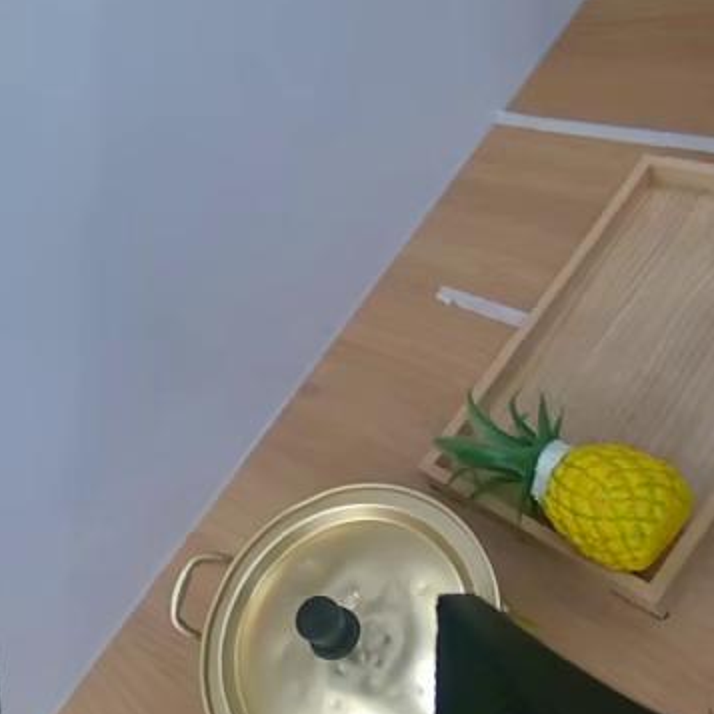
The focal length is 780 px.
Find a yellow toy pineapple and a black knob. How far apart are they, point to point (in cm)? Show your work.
Yellow toy pineapple: at (617, 501), depth ≈ 37.0 cm
Black knob: at (333, 631), depth ≈ 37.7 cm
Offset across the image ≈ 14.9 cm
Depth offset = 37.7 - 37.0 = 0.7 cm
Straight-line distance = √(offset across the image² + depth offset²) = √(14.9² + 0.7²) = 14.9 cm
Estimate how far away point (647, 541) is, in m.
0.365
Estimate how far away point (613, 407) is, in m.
0.455
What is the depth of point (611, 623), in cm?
40.8
